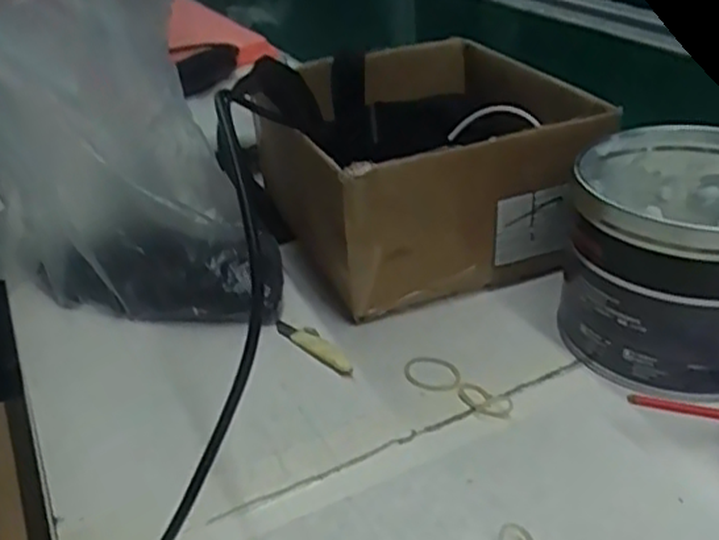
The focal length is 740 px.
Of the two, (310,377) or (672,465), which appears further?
(310,377)

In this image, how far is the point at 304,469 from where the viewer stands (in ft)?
1.191

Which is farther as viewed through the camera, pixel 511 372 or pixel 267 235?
pixel 267 235

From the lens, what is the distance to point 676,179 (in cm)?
46.3

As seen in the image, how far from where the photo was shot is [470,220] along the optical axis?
457 mm

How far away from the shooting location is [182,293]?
1.591 ft

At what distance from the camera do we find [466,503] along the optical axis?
0.341 meters

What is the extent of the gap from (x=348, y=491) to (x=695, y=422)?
0.577 feet

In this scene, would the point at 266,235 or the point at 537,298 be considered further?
the point at 266,235

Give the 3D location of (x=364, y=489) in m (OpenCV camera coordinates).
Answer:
(0.002, 0.105, 0.353)

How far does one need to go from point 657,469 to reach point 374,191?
0.203 m

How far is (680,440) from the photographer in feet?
1.189

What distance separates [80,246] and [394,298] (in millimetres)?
209

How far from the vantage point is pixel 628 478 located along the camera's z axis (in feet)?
1.130

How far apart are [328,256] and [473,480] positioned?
18.5 centimetres

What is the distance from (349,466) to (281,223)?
0.260 meters

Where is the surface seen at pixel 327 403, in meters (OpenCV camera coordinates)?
(-0.018, 0.073, 0.405)

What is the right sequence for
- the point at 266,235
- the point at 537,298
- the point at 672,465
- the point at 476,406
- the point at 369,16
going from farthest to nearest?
the point at 369,16, the point at 266,235, the point at 537,298, the point at 476,406, the point at 672,465

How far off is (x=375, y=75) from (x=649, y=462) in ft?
1.194

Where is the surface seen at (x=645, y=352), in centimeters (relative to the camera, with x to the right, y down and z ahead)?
(14.9, 4.3, 38.6)

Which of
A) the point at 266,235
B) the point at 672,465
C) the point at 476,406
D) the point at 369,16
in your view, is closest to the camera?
the point at 672,465

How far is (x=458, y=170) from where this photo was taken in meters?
0.435

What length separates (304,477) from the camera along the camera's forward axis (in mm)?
360
